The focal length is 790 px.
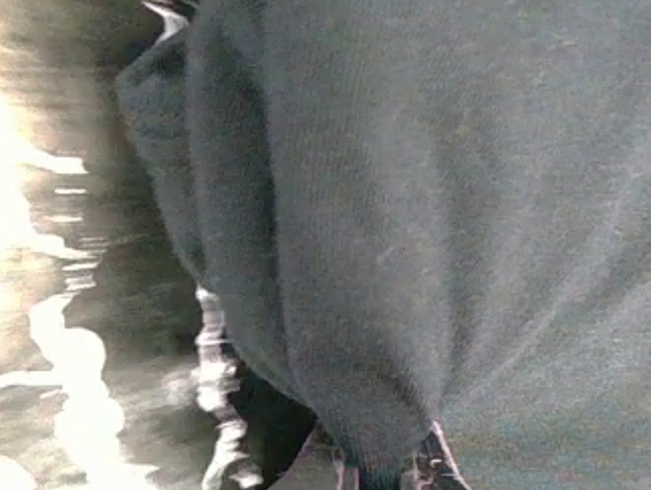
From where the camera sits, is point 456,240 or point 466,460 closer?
point 456,240

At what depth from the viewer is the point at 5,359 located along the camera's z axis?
0.465 feet

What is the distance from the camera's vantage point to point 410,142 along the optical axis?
13.1 cm

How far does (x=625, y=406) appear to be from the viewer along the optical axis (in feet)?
0.58

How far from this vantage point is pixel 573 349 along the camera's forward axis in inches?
6.55

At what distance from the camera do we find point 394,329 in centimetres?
13.3

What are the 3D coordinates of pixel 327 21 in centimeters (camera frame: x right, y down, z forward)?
(0.1, -3.3, 12.2)

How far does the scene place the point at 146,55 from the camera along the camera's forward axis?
127 millimetres

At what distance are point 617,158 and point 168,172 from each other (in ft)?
0.28

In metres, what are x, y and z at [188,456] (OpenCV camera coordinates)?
(-0.028, 0.043, 0.160)

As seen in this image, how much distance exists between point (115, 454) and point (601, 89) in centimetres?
11.7

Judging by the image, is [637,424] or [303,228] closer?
[303,228]

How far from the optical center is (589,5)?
0.462ft

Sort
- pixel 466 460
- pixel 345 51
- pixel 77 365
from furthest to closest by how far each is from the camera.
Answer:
pixel 466 460 → pixel 77 365 → pixel 345 51

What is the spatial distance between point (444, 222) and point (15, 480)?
0.312 ft

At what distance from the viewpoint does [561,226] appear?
0.15 metres

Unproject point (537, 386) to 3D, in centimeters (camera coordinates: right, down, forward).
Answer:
(4.6, 3.1, 16.7)

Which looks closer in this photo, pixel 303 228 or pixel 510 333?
pixel 303 228

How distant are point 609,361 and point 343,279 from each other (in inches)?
3.03

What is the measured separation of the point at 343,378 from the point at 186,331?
0.03 metres

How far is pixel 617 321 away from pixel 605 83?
0.05 m

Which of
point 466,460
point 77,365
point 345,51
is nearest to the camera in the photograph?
point 345,51

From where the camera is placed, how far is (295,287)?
0.13 m
